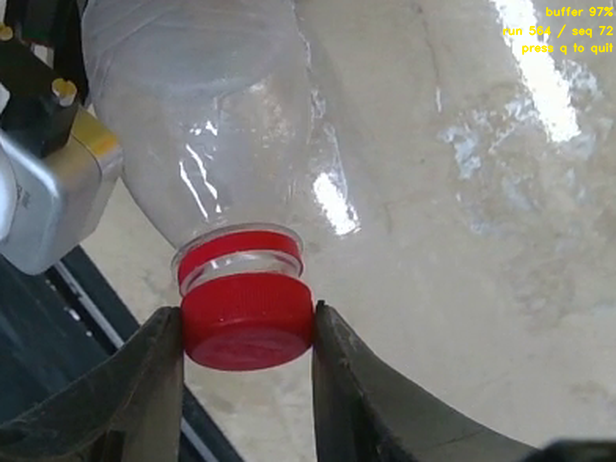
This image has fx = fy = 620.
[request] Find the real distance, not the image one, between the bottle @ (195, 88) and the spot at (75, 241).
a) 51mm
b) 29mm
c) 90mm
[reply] a
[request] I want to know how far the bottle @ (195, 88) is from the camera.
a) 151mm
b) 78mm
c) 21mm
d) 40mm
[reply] a
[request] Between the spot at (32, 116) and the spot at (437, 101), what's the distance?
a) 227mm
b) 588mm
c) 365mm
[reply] a
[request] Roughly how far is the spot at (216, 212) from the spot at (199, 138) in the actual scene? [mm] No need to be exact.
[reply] 19mm
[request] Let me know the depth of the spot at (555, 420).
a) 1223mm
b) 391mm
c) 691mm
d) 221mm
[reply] b
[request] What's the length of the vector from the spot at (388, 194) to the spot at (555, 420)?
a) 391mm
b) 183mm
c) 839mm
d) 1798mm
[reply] b
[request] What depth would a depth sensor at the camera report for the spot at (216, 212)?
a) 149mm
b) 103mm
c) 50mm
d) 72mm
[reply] a
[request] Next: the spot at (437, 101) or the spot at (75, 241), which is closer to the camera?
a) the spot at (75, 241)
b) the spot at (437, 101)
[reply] a
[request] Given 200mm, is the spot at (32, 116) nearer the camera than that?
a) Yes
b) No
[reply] a
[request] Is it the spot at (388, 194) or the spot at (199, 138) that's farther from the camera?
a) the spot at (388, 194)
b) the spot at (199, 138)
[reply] a
